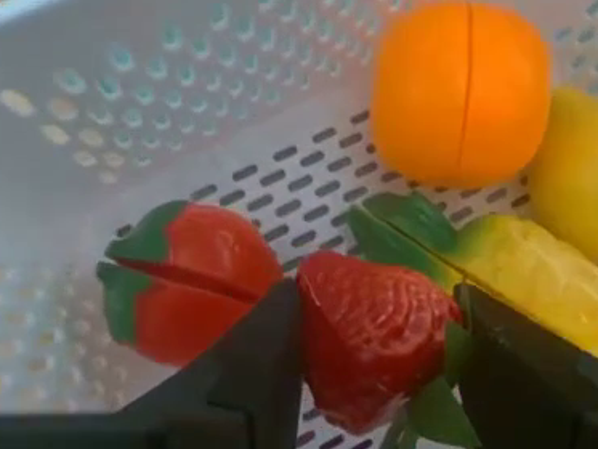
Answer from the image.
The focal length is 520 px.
Q: The spot at pixel (246, 183) vs the red strawberry at (366, 332): how much deeper into the scene is the first?
A: 83 mm
Q: In terms of distance from the camera, does the tupperware at (16, 149) exceed the spot at pixel (417, 250)?
A: nope
Q: Estimate the distance between the camera and the spot at pixel (191, 329).
A: 130 mm
Q: Is it the spot at pixel (127, 129) or the spot at pixel (236, 193) that's closer to the camera?
A: the spot at pixel (127, 129)
Q: What's the length of the vector from the spot at pixel (191, 329) to the spot at pixel (417, 250)?
A: 62 mm
Q: Estimate the distance between the camera and the spot at pixel (181, 385).
A: 65 mm
Q: Check whether the distance from the camera to the spot at pixel (555, 366) exceeds 100 mm.
A: nope
